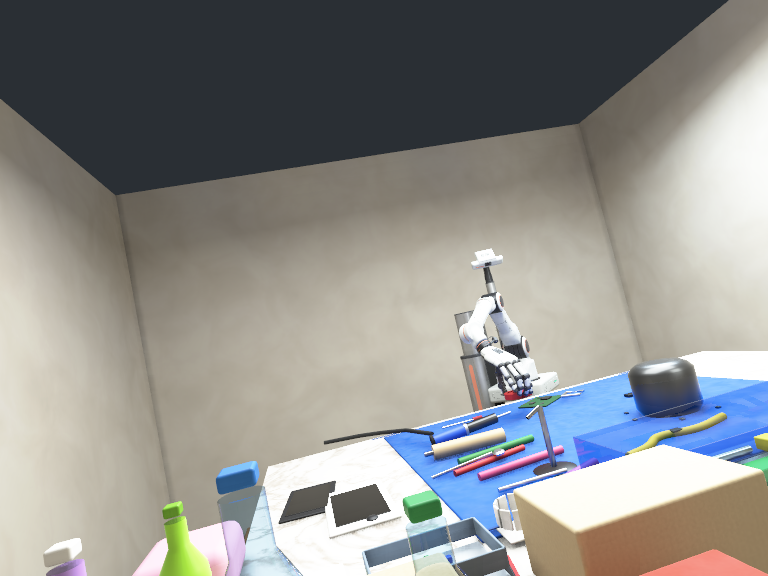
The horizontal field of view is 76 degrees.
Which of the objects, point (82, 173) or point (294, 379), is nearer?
point (82, 173)

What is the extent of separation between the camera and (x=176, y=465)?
3609 mm

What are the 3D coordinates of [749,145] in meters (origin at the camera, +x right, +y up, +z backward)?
(2.219, 0.865, -2.990)

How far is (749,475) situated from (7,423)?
7.540 feet

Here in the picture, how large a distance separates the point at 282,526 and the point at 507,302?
3203 millimetres

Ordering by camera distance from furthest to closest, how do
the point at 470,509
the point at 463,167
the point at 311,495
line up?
1. the point at 463,167
2. the point at 311,495
3. the point at 470,509

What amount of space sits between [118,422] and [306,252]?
1.78 metres

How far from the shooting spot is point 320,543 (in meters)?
1.15

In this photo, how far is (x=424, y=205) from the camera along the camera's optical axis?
4.18 meters

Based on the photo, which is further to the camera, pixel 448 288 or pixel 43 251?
pixel 448 288

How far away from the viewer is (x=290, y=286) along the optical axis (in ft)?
12.82

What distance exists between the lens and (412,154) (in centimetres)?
421.9

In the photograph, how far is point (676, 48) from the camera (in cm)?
335.1

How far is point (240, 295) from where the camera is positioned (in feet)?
12.59

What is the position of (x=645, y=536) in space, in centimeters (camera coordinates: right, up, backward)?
(34.7, -32.9, -65.3)

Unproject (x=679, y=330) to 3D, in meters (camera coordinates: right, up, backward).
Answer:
(2.303, -0.331, -3.838)

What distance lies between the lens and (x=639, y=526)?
0.65m

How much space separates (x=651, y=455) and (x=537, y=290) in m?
3.52

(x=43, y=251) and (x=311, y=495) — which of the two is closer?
(x=311, y=495)

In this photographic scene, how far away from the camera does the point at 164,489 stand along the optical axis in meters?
3.51

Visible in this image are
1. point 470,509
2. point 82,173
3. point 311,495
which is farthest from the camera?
point 82,173

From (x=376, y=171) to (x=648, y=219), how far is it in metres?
2.22

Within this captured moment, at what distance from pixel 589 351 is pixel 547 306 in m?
0.54
